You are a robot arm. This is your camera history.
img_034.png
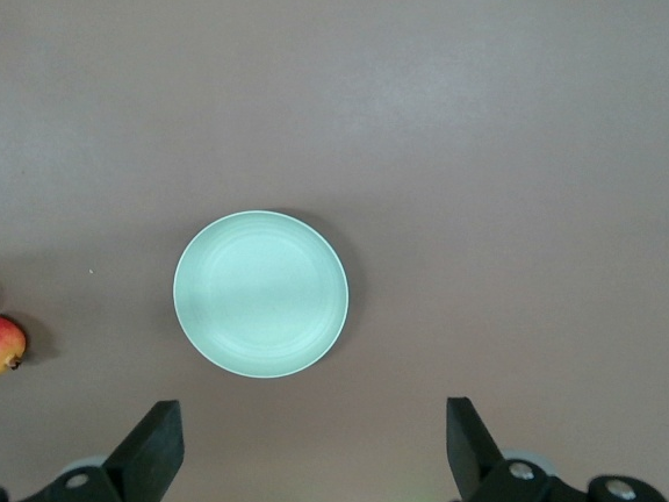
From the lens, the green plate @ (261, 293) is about 59.9 cm away.
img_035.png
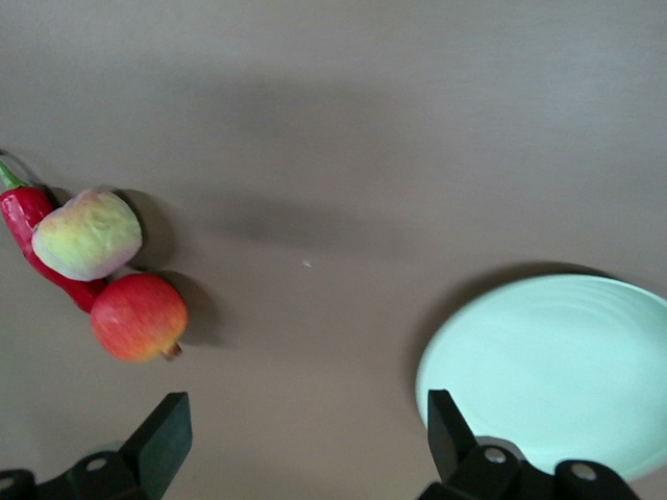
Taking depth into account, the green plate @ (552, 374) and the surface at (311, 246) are 23.9 cm apart.
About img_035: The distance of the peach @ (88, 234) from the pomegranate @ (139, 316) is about 7.9 cm.
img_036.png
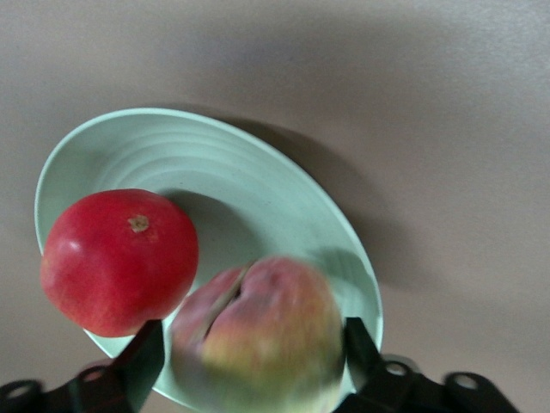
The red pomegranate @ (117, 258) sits 15.0 cm from the camera.
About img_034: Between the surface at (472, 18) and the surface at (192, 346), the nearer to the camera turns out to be the surface at (472, 18).
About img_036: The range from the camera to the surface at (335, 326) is 13.5 cm.
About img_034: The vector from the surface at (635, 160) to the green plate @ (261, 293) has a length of 50.5 cm.
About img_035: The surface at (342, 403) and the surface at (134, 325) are 21.2 cm apart.
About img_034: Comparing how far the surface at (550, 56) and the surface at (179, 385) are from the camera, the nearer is the surface at (550, 56).
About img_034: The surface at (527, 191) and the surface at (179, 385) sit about 54.1 cm from each other.
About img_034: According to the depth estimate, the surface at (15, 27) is 54.2 cm from the camera.
